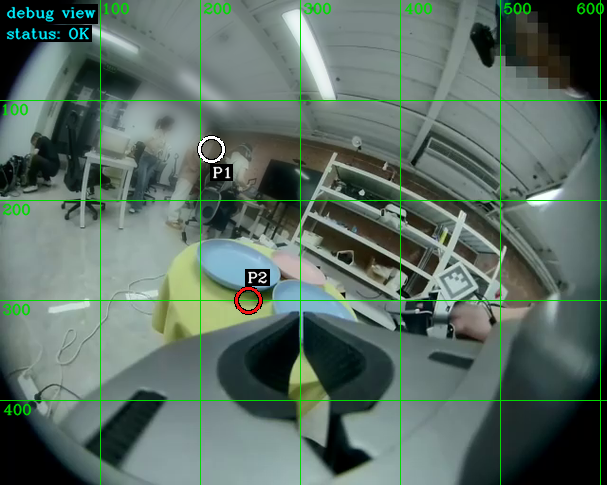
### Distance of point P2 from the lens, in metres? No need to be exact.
Point P2 is at a depth of 0.3 m.

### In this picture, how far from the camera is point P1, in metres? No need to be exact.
Point P1 is at a depth of 4.0 m.

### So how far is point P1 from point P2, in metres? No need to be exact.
distance from point P1 to point P2 is roughly 5.9 m

